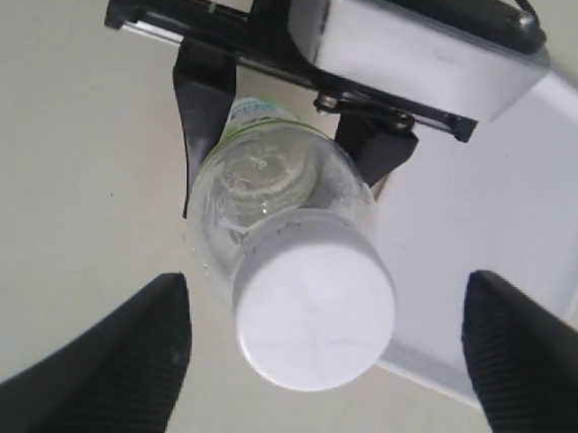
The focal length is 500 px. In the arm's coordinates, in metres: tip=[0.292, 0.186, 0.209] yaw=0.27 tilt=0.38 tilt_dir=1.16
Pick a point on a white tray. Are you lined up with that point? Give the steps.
White tray: pixel (519, 202)
Where the gripper would land: (329, 310)
Offset right in the picture ≈ 0.229 m
Offset up in the picture ≈ -0.009 m, after correcting for the viewing angle (in raw pixels, the point is above the landing spot)
Picture right, in the arm's axes = (cos(yaw), sin(yaw)) = (cos(0.27), sin(0.27)) = (0.964, 0.267)
Picture up, in the arm's axes = (-sin(yaw), cos(yaw)) = (-0.267, 0.964)
Move = offset right × picture right + offset up × picture up = 0.229 × (0.964, 0.267) + (-0.009) × (-0.267, 0.964) = (0.223, 0.052) m
Goal = tip + move = (0.292, 0.186) + (0.223, 0.052) = (0.515, 0.238) m
Distance to move = √(0.223² + 0.052²) = 0.229 m
Lined up (within 0.02 m)? 0.229 ≥ 0.02, so no
